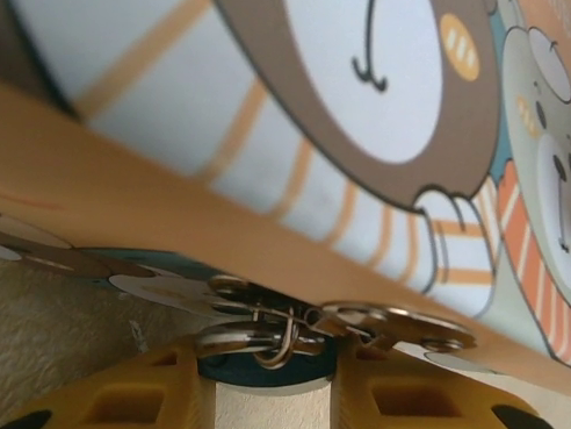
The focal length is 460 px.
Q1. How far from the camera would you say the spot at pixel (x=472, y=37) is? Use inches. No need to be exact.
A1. Looks like 3 in.

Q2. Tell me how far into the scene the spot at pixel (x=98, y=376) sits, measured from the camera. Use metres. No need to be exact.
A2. I'd say 0.07 m.

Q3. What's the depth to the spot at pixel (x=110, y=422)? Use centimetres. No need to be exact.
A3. Its depth is about 7 cm.

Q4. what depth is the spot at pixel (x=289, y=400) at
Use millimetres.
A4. 123 mm, roughly.

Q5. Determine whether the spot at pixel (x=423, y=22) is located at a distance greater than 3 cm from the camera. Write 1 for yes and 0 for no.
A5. 1

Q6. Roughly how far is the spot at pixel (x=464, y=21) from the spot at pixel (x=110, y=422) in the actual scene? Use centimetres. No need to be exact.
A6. I get 8 cm.

